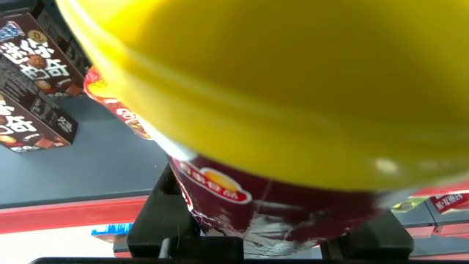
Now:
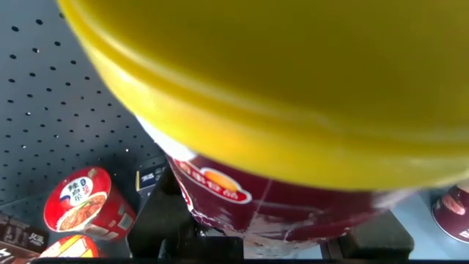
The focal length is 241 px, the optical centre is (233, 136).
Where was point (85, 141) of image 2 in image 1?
out of view
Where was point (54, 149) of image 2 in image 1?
out of view
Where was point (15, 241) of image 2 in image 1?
[74, 63]
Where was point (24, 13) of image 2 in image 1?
out of view
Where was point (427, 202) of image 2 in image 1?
out of view
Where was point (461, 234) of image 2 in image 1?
out of view
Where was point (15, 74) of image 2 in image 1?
out of view
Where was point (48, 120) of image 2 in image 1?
out of view
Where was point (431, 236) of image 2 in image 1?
out of view
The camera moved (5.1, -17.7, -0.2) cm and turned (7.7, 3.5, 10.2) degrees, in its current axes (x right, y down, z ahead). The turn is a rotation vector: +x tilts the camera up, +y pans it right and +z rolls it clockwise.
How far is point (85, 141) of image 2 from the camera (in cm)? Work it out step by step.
Same point in image 1: out of view, so can't triangulate
Estimated depth ≈ 37.6 cm
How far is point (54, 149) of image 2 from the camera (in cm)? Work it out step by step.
Same point in image 1: out of view, so can't triangulate
Estimated depth ≈ 37.0 cm
